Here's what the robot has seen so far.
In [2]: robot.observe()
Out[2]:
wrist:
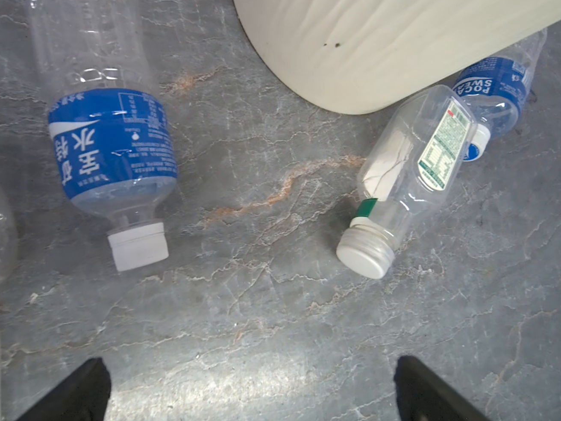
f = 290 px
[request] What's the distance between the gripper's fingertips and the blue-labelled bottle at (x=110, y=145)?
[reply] It measures 118 millimeters.
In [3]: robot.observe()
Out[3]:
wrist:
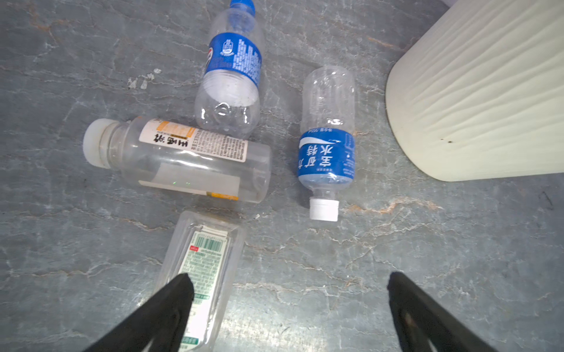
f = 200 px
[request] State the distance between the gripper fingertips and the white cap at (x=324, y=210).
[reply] My estimate: 120 millimeters.
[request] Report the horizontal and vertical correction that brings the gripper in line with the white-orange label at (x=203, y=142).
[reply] You'd go 70 millimeters left and 33 millimeters up.
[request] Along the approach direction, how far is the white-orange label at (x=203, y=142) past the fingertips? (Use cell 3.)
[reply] 104 millimeters or so.
